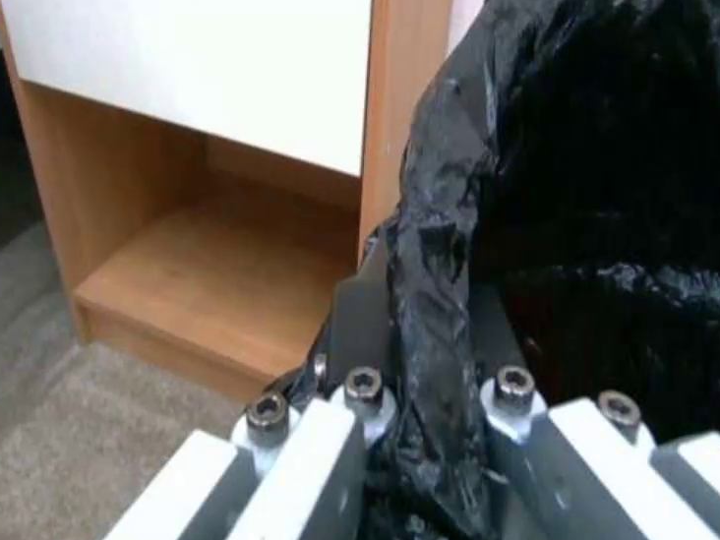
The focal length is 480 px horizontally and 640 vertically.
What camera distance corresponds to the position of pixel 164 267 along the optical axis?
641 mm

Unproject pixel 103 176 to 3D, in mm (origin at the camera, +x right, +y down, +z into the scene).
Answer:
(-323, -88, 603)

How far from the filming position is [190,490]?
77 millimetres

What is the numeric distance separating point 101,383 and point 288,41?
16.78 inches

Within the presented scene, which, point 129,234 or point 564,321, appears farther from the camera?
point 129,234

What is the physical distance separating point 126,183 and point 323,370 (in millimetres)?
625

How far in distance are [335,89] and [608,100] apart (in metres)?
0.236

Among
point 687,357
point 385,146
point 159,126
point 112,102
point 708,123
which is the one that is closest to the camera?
point 708,123

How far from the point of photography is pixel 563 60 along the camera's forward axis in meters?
0.140

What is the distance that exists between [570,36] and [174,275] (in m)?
0.586

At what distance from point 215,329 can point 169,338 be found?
5.5cm

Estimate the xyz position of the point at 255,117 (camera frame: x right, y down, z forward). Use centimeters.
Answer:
(-8.7, -9.5, 40.0)

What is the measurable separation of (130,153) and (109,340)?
0.188 metres

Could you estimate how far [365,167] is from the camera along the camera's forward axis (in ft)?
1.267

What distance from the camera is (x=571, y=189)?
182mm

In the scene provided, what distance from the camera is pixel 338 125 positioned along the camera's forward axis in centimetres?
37.8

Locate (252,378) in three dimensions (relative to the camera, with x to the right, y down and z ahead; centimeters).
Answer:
(-12.8, 9.6, 56.9)

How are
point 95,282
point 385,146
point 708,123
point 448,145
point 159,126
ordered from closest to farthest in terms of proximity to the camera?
point 448,145 → point 708,123 → point 385,146 → point 95,282 → point 159,126

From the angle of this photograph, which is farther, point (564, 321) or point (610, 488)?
point (564, 321)

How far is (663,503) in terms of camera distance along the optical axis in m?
0.067

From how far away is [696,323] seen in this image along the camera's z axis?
183mm

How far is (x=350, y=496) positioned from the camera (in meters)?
0.087

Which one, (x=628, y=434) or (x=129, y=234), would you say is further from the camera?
(x=129, y=234)
